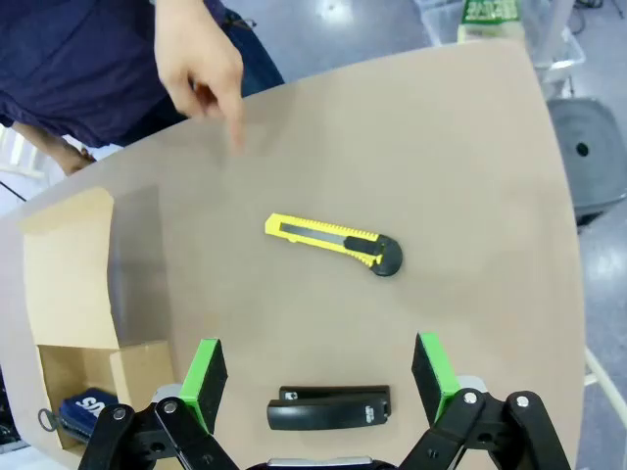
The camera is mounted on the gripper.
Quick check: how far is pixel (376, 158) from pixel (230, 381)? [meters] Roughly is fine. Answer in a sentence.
The distance of pixel (376, 158) from pixel (230, 381) is about 0.30m.

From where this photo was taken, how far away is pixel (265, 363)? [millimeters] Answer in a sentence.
From where the picture was taken, pixel (265, 363) is about 376mm away.

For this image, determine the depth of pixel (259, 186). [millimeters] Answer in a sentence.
From the lens, pixel (259, 186) is about 389mm away.

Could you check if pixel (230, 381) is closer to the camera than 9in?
No.

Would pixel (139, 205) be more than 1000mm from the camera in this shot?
No.

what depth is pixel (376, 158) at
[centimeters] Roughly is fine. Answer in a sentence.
Pixel (376, 158) lies at roughly 34cm from the camera.

